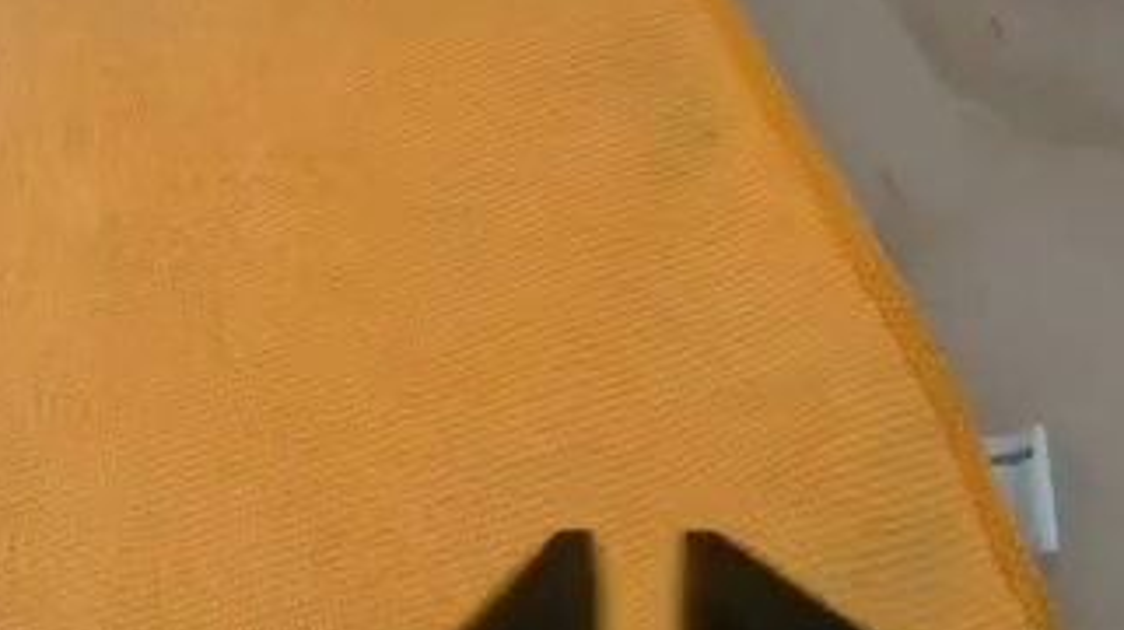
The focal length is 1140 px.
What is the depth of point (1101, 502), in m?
0.172
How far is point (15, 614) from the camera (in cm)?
17.8
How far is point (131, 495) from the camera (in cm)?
18.7
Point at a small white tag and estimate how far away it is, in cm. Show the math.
Pixel: (1013, 446)
Edges: (1013, 430), (1044, 556)
Size in the image = √((1044 - 1013)² + (556 - 430)²) = 130 px
Actual size ≈ 2.0 cm
Distance = focal length · actual size / size in the image = 1140 · 2.0 / 130 = 17.5 cm
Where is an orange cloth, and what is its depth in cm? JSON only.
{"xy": [320, 267], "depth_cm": 20.5}
